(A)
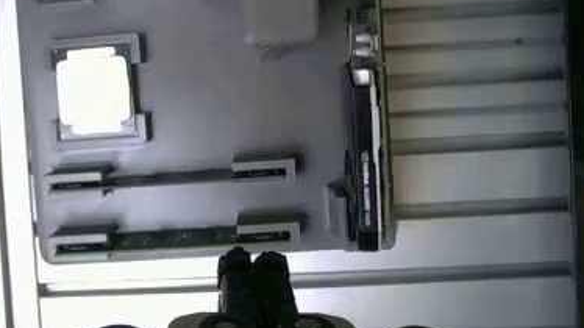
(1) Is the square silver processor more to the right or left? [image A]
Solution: Left
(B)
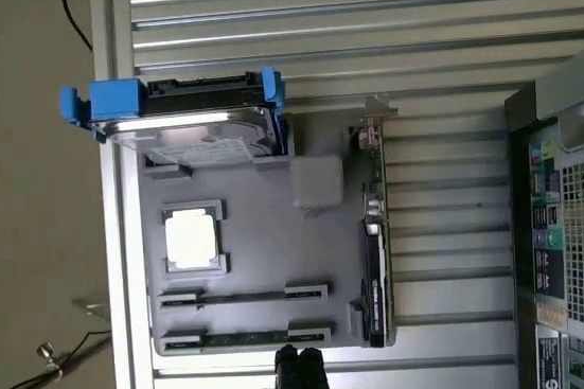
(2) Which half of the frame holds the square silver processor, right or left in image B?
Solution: Left
